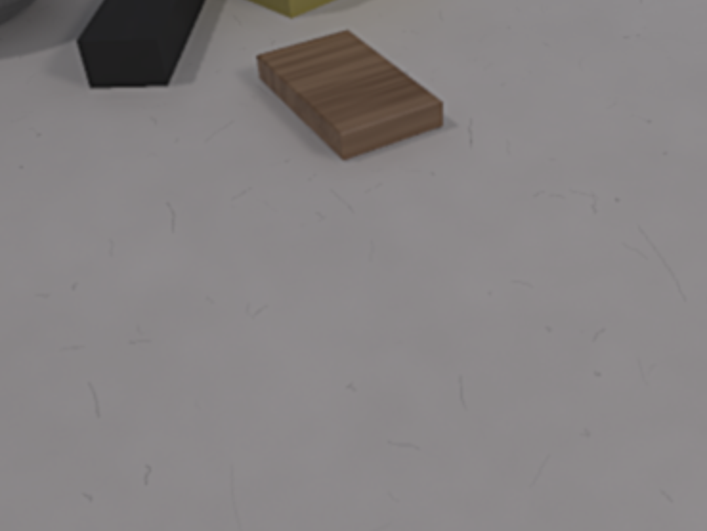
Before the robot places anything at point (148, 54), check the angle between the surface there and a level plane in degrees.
90

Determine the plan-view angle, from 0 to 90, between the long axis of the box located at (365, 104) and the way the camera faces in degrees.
25

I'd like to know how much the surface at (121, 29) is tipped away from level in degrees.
0

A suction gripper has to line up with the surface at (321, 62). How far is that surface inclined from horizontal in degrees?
0

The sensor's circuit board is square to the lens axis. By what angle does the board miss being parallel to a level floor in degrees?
50

